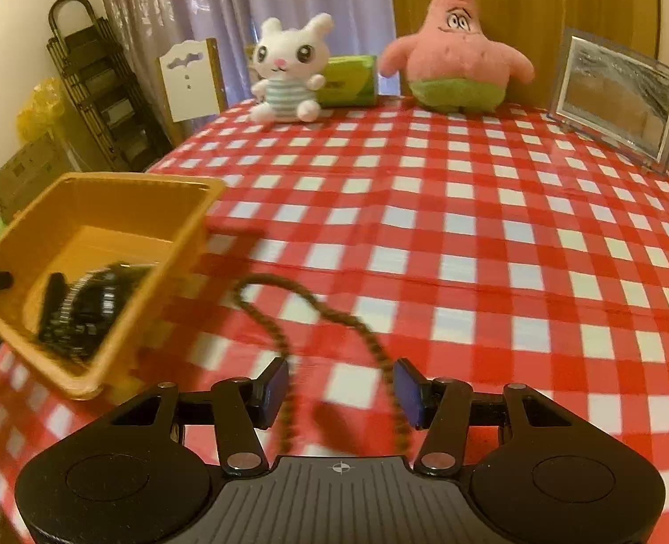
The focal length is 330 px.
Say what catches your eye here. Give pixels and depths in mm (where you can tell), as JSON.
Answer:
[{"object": "red-checked table", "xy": [474, 246], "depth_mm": 255}, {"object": "brown beaded necklace", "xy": [271, 316]}]

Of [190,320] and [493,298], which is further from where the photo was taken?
[190,320]

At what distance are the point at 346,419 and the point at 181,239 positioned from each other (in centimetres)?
16.8

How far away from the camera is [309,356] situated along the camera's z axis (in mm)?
208

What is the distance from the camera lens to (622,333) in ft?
0.558

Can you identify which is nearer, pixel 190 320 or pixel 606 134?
pixel 190 320

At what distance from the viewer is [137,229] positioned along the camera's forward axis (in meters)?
0.314

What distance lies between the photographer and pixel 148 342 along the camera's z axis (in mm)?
234

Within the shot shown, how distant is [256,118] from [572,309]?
1.621 feet

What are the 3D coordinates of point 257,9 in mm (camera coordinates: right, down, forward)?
(-360, -1217, 1148)

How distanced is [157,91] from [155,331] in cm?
209.8

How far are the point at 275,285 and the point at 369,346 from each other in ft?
0.305

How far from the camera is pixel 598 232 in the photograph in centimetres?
24.3

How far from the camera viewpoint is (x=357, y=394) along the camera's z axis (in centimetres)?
18.4

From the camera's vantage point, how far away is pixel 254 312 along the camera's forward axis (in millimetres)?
242

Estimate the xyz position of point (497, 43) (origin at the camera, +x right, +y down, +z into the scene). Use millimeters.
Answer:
(245, -354, 373)

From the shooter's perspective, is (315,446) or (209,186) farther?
(209,186)

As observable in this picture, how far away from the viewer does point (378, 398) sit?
0.180 meters
